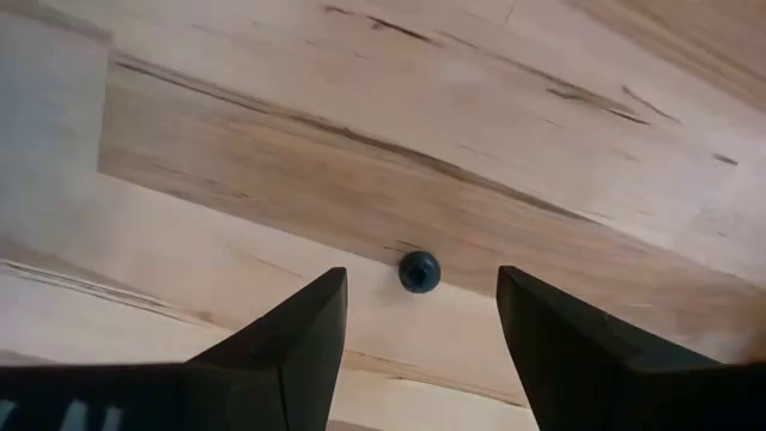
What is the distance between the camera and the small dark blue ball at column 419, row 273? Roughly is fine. 6 inches.
